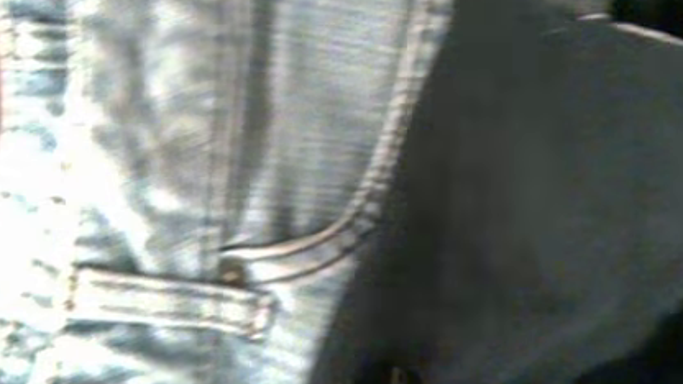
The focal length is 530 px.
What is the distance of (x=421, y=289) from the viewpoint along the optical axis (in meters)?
0.140

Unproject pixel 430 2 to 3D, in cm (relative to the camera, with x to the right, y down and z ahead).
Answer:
(2.3, -4.9, 13.9)

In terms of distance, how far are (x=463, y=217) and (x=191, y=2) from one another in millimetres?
89

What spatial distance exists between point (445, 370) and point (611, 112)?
0.081 m

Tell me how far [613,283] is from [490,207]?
0.130ft

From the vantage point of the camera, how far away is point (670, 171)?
0.140m

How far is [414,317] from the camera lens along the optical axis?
140mm

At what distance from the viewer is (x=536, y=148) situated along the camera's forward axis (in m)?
0.140

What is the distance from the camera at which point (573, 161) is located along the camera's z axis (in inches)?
5.52

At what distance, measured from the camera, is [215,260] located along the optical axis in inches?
5.49

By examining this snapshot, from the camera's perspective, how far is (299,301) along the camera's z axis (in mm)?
140

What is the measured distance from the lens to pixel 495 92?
0.138 metres

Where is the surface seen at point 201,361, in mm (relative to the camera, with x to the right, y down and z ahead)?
(-36, 44, 135)

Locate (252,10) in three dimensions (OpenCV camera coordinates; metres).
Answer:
(-0.023, -0.047, 0.139)

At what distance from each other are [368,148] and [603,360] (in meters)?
0.088

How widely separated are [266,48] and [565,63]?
0.255ft

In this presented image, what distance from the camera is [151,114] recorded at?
5.42 inches
